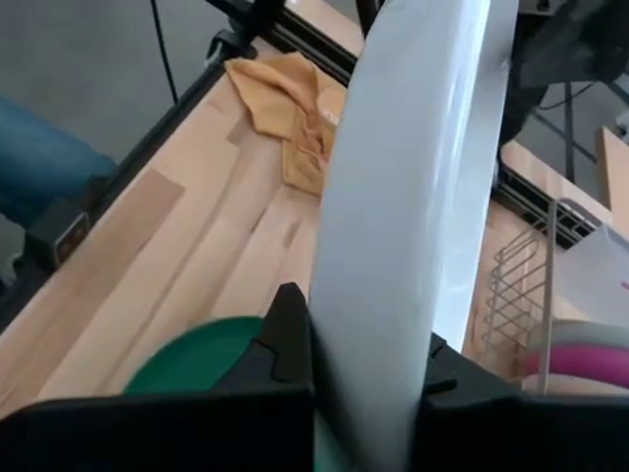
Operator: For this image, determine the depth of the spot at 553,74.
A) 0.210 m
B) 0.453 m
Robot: A
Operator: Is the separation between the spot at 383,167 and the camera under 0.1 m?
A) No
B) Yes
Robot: B
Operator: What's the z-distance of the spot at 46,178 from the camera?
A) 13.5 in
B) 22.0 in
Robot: B
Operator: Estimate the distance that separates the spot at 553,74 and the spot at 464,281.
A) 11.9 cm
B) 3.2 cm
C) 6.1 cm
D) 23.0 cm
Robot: A
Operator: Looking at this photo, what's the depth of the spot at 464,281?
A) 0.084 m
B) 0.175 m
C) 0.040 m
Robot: B
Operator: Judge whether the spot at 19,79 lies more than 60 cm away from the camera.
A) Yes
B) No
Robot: A
